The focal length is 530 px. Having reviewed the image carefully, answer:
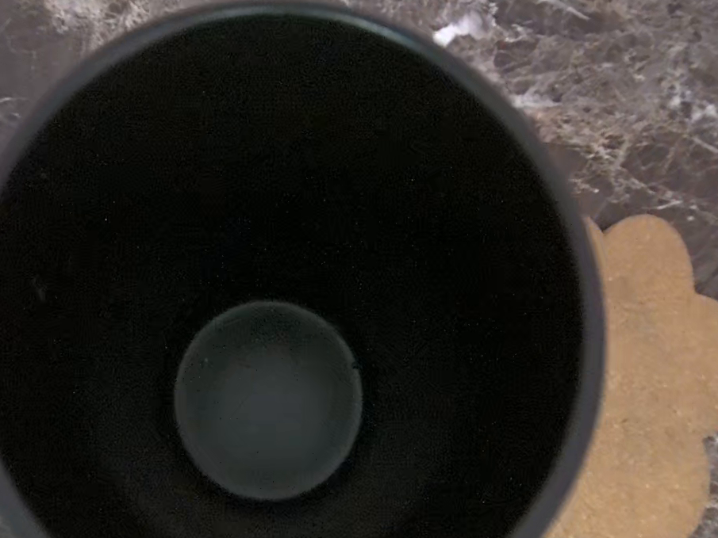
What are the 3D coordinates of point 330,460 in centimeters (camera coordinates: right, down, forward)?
(-0.9, 4.9, 14.2)

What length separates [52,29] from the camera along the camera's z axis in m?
0.20

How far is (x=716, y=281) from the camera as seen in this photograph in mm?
244

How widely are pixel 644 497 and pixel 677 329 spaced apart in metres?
0.06

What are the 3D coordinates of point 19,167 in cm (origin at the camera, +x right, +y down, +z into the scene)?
(-4.8, -1.3, 7.0)

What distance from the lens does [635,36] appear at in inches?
9.91

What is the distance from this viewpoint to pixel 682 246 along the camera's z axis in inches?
9.24

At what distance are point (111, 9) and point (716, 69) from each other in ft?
0.82

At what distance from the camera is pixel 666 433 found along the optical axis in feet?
0.73

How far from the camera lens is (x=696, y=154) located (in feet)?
0.82

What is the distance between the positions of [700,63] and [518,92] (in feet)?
0.26

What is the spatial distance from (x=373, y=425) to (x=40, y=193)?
95 mm

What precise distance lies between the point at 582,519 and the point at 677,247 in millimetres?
106

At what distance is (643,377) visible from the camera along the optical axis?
0.22 meters

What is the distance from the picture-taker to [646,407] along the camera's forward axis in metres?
0.22

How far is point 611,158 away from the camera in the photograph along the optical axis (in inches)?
9.53

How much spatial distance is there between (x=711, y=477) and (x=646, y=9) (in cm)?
18.1

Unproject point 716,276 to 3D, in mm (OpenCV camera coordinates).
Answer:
(141, 4, 244)
